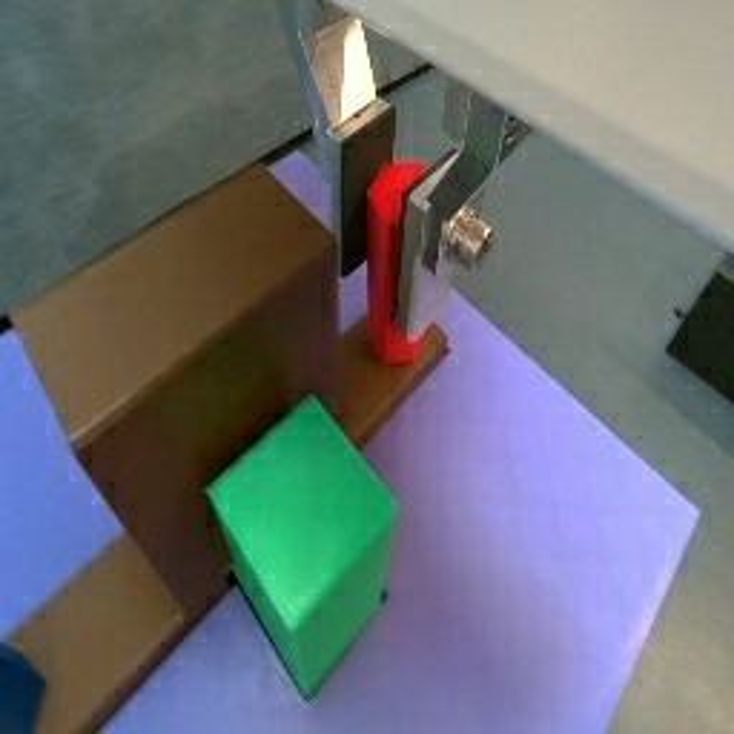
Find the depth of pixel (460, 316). Roughly 20.1 centimetres.
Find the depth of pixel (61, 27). Roughly 26.6 centimetres.
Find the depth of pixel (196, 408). Roughly 9.4 centimetres.
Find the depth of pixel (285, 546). Roughly 9.4 centimetres.
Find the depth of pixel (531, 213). Roughly 32.6 centimetres.
